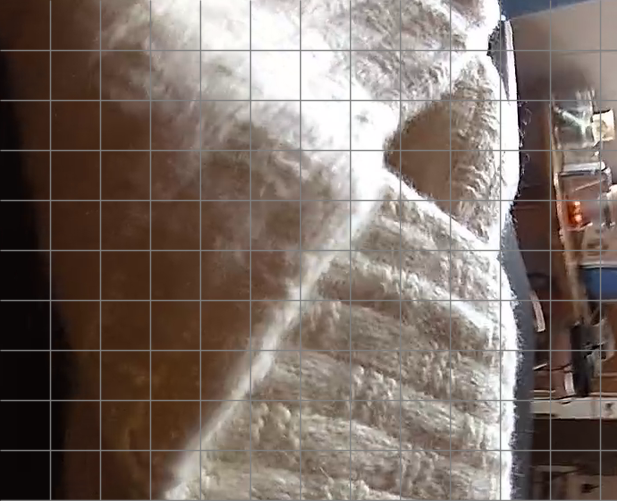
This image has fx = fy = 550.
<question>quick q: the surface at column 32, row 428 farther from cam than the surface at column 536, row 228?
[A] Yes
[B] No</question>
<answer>B</answer>
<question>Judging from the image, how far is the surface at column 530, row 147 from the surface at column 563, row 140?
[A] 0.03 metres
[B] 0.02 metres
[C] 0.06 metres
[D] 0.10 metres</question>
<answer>D</answer>
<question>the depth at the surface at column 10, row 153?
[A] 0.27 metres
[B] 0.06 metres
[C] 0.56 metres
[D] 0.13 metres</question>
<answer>D</answer>
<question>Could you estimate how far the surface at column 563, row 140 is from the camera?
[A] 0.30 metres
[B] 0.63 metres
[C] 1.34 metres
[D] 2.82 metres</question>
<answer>C</answer>
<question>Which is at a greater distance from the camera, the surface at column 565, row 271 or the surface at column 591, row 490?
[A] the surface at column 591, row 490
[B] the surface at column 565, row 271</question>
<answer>A</answer>
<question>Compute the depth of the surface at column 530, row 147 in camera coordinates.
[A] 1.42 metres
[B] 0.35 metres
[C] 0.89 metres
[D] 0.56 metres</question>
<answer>A</answer>
